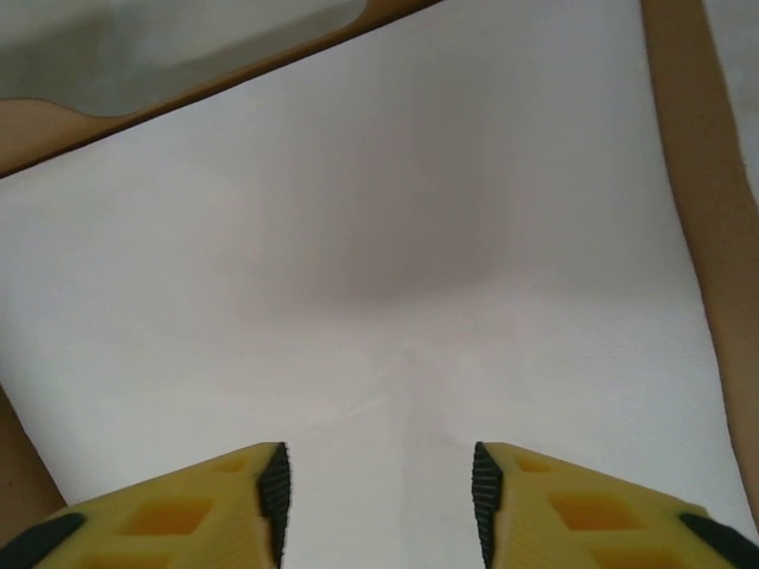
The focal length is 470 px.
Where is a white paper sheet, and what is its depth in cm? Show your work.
Pixel: (401, 249)
Endpoints: (11, 399), (686, 248)
Size in the image = √((686 − 11)² + (399 − 248)²) = 692 px
Real size ≈ 24.7 cm
Distance from the camera = focal length × real size ÷ size in the image = 470 × 24.7 ÷ 692 = 16.8 cm
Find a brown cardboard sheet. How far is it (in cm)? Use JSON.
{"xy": [709, 186], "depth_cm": 15.4}
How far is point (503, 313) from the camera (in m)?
0.162
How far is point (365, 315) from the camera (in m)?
0.163
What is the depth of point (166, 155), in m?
0.157
